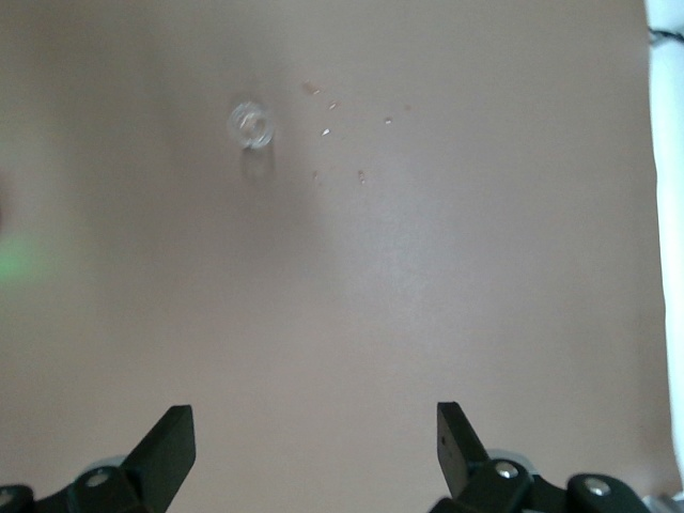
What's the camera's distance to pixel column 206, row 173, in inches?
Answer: 23.5 inches from the camera.
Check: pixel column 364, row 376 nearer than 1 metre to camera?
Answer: Yes
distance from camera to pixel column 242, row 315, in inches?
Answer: Depth: 24.7 inches.
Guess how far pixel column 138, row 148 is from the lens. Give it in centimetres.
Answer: It's roughly 59.2 centimetres from the lens.
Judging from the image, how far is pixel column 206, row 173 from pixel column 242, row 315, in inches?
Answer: Best guess: 8.5 inches.
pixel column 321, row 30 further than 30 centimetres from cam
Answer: Yes
